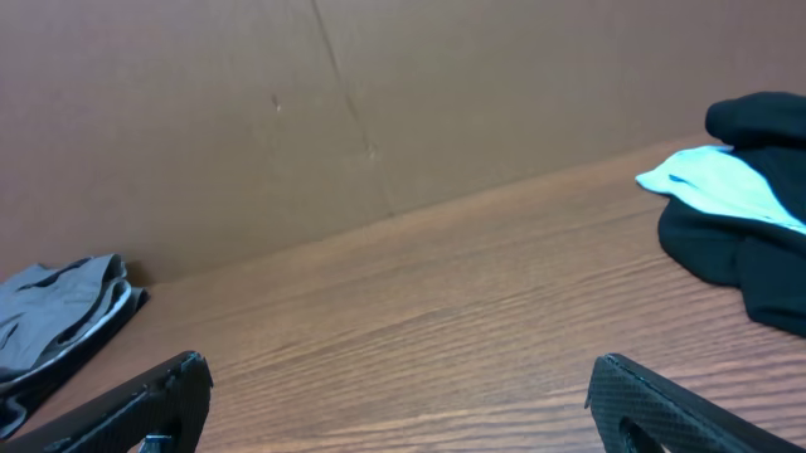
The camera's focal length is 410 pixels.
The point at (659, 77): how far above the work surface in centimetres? It's 8.8 centimeters up.
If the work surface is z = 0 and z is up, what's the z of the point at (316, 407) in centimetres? It's 0.0 centimeters up.
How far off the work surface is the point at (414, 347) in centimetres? It's 0.0 centimeters up.
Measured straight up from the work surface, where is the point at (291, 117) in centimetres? Its height is 19.5 centimeters.
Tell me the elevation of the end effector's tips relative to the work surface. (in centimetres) The tips are 18.3 centimeters up.
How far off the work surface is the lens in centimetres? It's 25.2 centimeters up.
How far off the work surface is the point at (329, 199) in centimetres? It's 5.9 centimeters up.
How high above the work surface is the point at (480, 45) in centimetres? Its height is 20.1 centimeters.
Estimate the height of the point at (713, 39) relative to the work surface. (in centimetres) It's 11.4 centimeters up.
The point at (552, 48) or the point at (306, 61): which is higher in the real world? It's the point at (306, 61).
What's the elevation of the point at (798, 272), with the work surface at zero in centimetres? Its height is 1.7 centimeters.
